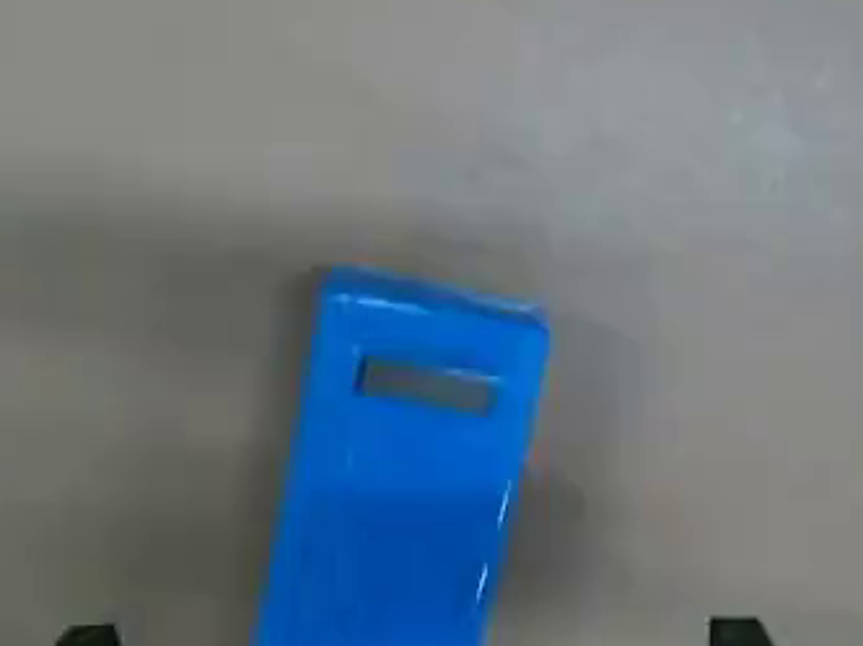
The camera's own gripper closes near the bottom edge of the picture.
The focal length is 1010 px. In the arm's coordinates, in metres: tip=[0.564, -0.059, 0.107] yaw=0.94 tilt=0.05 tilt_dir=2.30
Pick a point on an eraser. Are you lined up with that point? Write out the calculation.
Eraser: at (397, 520)
Where the gripper would land: (439, 502)
Gap right in the image ~ -0.009 m
Gap up in the image ~ -0.004 m
Image right, in the arm's axes = (cos(yaw), sin(yaw)) = (cos(0.94), sin(0.94)) = (0.590, 0.808)
Image up, in the arm's axes = (-sin(yaw), cos(yaw)) = (-0.808, 0.590)
Move = gap right * image right + gap up * image up = -0.009 * (0.590, 0.808) + (-0.004) * (-0.808, 0.590) = (-0.002, -0.010) m
New position = tip + move = (0.564, -0.059) + (-0.002, -0.010) = (0.562, -0.069) m
Distance to move = sqrt((-0.002)**2 + (-0.010)**2) = 0.010 m
Lined up (within 0.02 m)? 0.010 < 0.02, so yes
